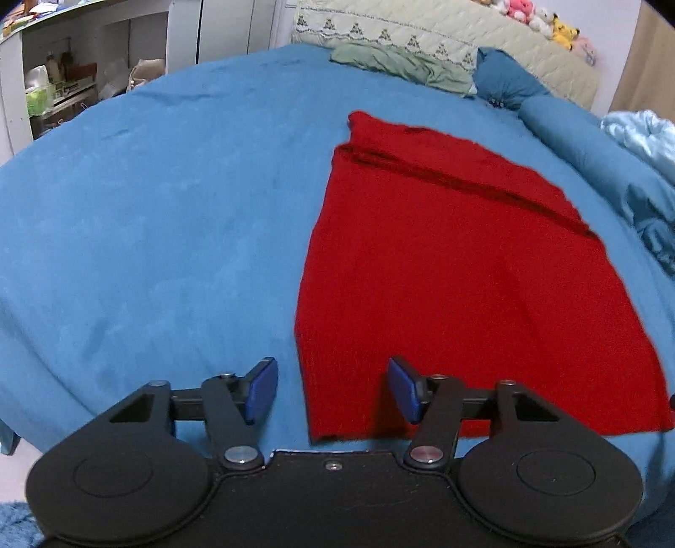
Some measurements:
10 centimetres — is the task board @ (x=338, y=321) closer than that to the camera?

Task board not found

Point to the green cloth.

(x=401, y=63)

Looking at this photo, is pixel (x=601, y=247) or the blue sheet @ (x=147, y=219) farther from where the picture was taken?

Pixel (x=601, y=247)

